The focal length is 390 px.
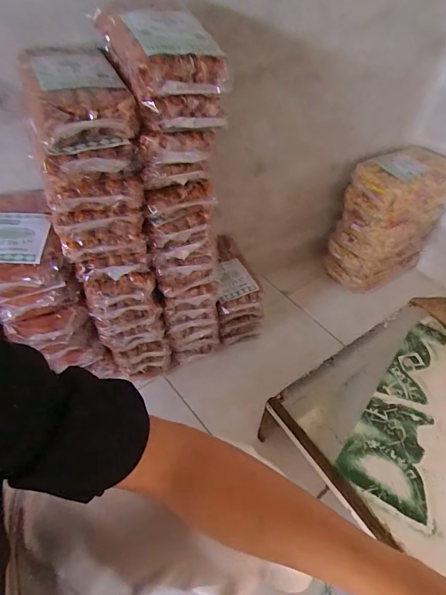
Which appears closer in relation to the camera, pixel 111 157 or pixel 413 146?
pixel 111 157

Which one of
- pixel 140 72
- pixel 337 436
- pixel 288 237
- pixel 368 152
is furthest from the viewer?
pixel 288 237

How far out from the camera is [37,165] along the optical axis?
0.647 meters

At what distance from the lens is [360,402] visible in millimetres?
673

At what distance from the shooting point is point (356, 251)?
101.6cm

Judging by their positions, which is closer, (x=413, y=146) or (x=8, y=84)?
(x=8, y=84)

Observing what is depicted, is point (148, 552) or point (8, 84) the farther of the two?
point (8, 84)

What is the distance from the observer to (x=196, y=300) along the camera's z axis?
73.8cm

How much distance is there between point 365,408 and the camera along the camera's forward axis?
670 mm

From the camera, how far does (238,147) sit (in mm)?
781

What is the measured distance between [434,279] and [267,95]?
2.158 ft

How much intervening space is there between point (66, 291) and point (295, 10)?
570 millimetres

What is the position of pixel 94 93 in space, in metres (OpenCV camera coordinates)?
(-0.156, -0.248, 0.475)

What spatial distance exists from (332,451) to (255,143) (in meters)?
0.593

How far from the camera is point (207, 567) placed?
330mm

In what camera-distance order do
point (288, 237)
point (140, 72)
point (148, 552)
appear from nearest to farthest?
point (148, 552) → point (140, 72) → point (288, 237)

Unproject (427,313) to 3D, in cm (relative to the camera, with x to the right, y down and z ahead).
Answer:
(40.9, 3.3, 78.3)

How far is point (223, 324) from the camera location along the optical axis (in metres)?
0.866

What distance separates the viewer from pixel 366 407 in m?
0.670

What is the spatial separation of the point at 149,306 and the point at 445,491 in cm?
55.2

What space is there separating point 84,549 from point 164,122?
46.5 centimetres

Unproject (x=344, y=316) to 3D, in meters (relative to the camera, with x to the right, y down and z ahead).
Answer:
(0.331, 0.053, 1.067)

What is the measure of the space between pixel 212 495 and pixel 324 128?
75.6 centimetres
